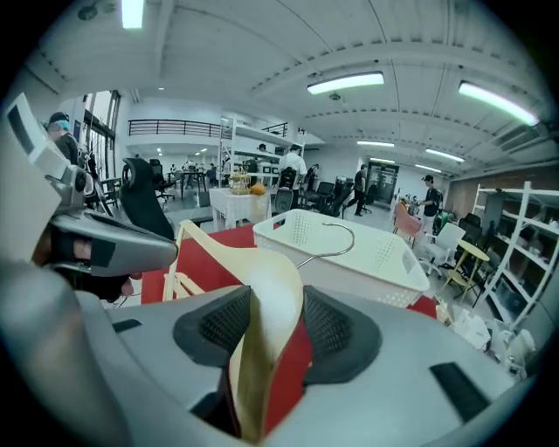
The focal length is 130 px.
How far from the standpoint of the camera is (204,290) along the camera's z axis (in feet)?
0.911

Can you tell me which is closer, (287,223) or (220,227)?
(287,223)

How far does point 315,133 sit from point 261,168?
303.6cm

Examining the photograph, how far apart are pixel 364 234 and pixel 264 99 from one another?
3.778m

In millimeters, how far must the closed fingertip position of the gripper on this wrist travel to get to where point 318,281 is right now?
155

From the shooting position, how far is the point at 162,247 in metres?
0.089

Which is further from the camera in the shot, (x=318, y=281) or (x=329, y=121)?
(x=329, y=121)

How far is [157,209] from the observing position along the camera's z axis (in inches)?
30.33

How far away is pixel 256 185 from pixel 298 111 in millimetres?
3173

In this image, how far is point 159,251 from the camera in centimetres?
8.7

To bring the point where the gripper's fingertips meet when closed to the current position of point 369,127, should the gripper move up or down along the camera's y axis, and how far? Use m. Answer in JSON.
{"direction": "up", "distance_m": 2.876}

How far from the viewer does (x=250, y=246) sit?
0.488 meters

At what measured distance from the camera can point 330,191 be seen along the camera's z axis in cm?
357.0

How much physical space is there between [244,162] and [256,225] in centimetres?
253.7

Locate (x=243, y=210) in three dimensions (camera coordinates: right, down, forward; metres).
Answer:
(-0.429, -0.125, 1.617)

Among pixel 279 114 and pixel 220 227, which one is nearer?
pixel 220 227

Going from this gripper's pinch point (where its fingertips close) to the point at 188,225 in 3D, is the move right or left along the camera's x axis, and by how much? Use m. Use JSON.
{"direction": "left", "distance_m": 0.145}

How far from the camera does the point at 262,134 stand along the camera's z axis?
246.9 centimetres

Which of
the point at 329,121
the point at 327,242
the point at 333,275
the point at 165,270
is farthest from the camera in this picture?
the point at 329,121

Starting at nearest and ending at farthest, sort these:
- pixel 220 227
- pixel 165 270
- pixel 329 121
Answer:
pixel 165 270 → pixel 220 227 → pixel 329 121

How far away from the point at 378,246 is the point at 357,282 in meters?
0.248

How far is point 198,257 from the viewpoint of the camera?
38.6cm

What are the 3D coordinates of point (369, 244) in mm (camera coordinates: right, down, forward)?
(291, 73, 365)

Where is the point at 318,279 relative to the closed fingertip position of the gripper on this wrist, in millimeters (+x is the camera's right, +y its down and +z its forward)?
(81, 55, 118)

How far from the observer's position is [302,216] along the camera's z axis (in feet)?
1.536

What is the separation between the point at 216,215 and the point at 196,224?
1124 mm

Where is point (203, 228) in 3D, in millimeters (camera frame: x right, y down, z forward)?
(-1381, 140, 2293)
